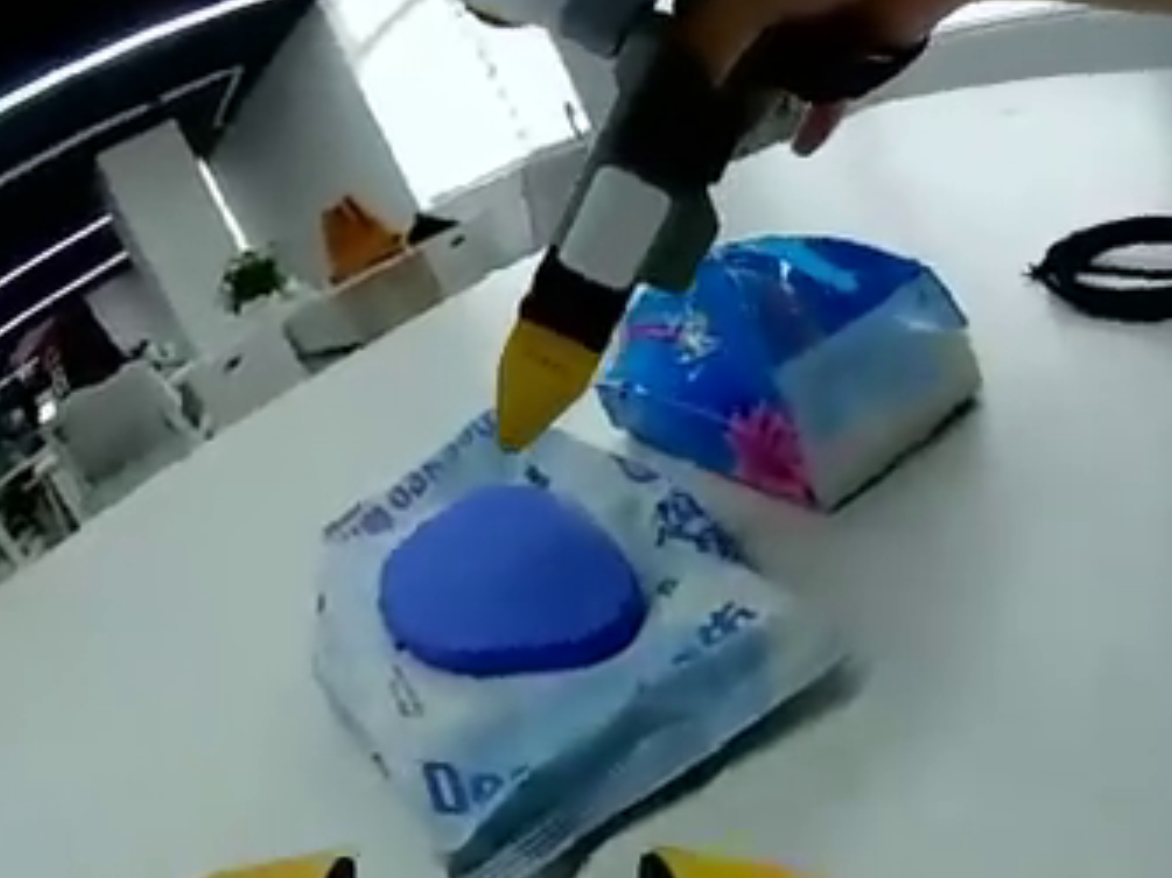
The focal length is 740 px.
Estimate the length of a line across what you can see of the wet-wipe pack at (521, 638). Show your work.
Physical span ~ 12.3 cm
Opposite edges: (364, 745), (709, 512)
Apparent span = sqrt((709 - 364)**2 + (745 - 512)**2) = 416 px
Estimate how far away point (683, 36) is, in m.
0.17
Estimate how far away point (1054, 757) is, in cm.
11.7
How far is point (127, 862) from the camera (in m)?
0.22
